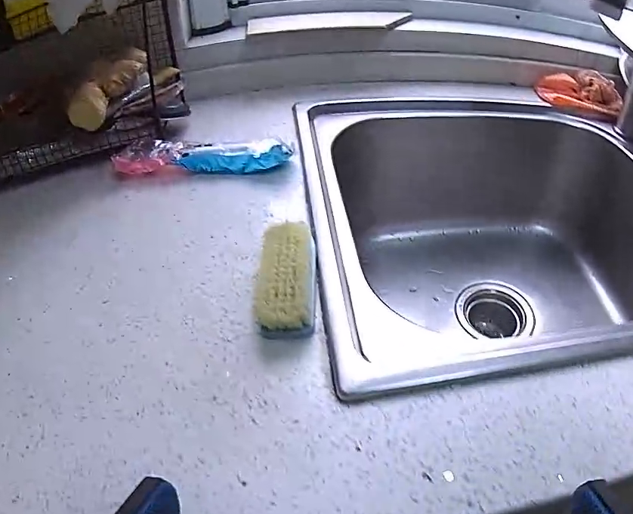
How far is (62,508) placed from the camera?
212 millimetres

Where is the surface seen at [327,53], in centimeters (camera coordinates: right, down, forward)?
(0.8, -27.2, 57.1)

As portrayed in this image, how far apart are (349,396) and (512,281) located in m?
0.409

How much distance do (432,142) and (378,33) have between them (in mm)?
168

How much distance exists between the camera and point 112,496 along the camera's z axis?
218mm

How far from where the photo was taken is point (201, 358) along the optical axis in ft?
0.932

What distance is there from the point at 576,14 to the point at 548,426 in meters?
0.722

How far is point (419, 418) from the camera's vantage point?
0.242m

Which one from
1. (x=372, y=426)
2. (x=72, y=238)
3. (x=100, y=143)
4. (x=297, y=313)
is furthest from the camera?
(x=100, y=143)

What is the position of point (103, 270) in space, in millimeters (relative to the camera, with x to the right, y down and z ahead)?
(-176, 5, 354)

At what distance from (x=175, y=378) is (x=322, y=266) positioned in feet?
0.422

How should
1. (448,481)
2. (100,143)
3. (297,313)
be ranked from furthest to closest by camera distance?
(100,143), (297,313), (448,481)

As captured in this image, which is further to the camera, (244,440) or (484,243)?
(484,243)

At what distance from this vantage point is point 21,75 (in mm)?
478

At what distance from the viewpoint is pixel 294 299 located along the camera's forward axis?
0.286 m

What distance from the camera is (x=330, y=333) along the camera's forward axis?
0.286 meters

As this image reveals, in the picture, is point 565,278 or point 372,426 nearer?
point 372,426

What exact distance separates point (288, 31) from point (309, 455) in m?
0.504

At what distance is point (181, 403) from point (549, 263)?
1.763 ft

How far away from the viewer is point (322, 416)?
249mm

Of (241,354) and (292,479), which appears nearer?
(292,479)

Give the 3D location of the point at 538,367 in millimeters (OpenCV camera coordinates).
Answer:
(139, 66, 258)

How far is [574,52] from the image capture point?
0.575m
